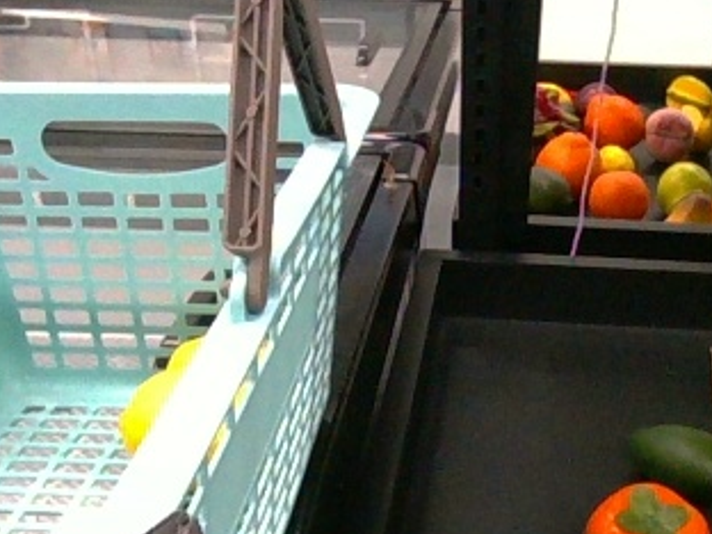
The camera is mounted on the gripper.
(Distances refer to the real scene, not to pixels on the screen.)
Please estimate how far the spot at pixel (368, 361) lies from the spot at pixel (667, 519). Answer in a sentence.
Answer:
Measured point to point, the spot at pixel (368, 361) and the spot at pixel (667, 519) are 24.3 cm apart.
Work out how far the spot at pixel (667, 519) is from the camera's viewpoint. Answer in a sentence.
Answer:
The estimated depth of the spot at pixel (667, 519) from the camera is 58.6 cm.
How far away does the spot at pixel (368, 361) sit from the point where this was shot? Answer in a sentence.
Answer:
The spot at pixel (368, 361) appears at a camera distance of 68.0 cm.
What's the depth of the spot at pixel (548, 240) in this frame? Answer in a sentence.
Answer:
The range from the camera to the spot at pixel (548, 240) is 102.6 cm.
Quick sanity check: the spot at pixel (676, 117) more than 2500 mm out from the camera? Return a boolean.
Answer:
False
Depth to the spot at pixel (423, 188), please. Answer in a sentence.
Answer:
Looking through the camera, the spot at pixel (423, 188) is about 96.5 cm away.
